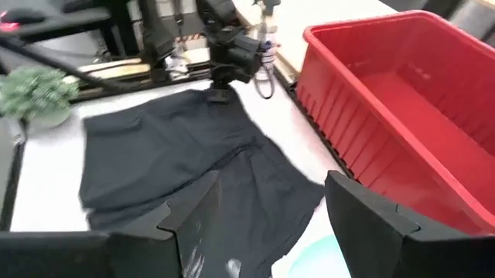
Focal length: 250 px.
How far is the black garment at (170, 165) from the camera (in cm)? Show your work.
Actual size ≈ 58.5 cm
Opposite edges: (86, 128), (305, 226)
Apparent size = √((305 − 86)² + (226 − 128)²) = 240 px
Depth = focal length × actual size ÷ apparent size = 250 × 58.5 ÷ 240 = 60.9 cm
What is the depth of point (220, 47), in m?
0.57
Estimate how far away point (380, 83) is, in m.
0.81
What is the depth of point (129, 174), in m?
0.56
